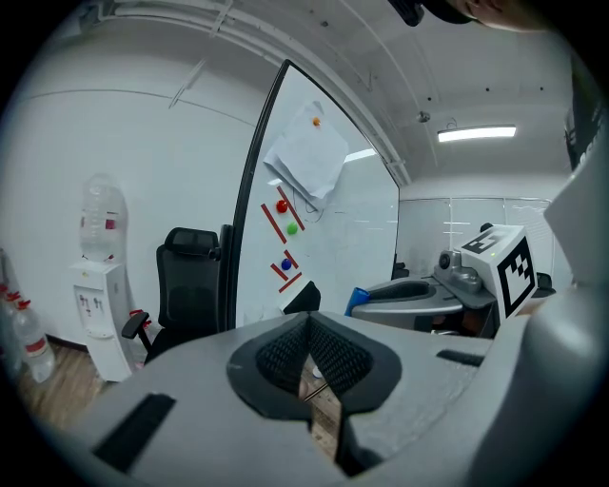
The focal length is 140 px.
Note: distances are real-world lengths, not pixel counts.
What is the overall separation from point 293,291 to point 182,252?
2.799 ft

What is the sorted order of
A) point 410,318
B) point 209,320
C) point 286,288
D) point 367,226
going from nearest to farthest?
point 410,318 → point 286,288 → point 367,226 → point 209,320

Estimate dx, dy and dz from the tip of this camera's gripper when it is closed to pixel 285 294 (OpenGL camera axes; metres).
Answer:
(-0.059, -0.083, -0.248)

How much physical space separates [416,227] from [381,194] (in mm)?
2601

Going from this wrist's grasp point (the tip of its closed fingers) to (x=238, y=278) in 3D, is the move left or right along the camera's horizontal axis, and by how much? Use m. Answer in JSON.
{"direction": "left", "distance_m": 0.145}

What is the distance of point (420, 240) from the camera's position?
2497 mm

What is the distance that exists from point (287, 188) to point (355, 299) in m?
0.29

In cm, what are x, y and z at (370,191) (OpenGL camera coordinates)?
(32.6, 25.3, -66.4)

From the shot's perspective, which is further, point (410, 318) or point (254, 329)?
point (410, 318)

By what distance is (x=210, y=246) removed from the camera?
2.814 ft

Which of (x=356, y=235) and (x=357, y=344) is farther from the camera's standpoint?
(x=356, y=235)

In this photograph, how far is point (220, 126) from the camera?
0.90m

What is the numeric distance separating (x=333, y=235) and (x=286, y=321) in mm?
403

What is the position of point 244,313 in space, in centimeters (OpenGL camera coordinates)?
(-13.6, -15.8, -28.3)

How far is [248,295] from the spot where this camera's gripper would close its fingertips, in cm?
23.2

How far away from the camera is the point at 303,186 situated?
14.04 inches

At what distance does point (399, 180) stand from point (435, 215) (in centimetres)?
104.9

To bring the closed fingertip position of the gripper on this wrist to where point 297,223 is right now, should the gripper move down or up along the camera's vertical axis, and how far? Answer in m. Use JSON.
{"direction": "up", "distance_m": 0.102}

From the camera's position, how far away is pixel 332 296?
0.50 metres

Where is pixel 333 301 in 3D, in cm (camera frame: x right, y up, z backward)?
(10.4, -22.6, -51.0)

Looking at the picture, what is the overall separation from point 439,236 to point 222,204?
3502 millimetres

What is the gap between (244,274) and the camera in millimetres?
282

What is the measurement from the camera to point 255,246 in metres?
0.29

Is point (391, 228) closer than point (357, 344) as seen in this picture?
No

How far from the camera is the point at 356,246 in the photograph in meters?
0.59

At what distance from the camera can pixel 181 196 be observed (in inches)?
31.76

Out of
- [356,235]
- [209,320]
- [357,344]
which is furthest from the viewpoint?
[209,320]
